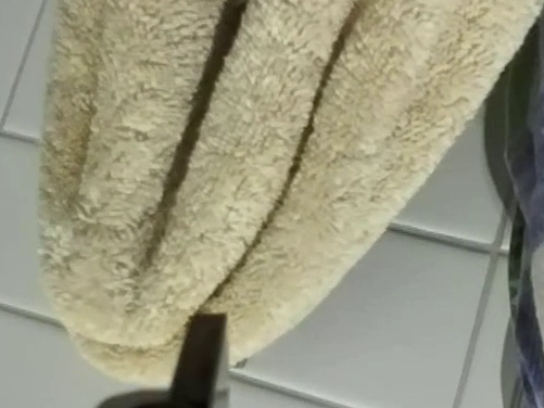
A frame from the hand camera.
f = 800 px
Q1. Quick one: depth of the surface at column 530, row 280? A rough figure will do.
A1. 10 inches

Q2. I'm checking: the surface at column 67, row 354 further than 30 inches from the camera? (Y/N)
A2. N

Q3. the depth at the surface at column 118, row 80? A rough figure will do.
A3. 9 inches

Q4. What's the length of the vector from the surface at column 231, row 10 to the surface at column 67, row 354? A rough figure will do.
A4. 7 inches

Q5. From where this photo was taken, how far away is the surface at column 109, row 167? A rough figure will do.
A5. 9 inches

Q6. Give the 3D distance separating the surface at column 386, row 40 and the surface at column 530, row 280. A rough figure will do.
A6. 4 inches

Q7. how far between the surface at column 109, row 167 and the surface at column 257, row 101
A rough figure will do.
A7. 2 inches

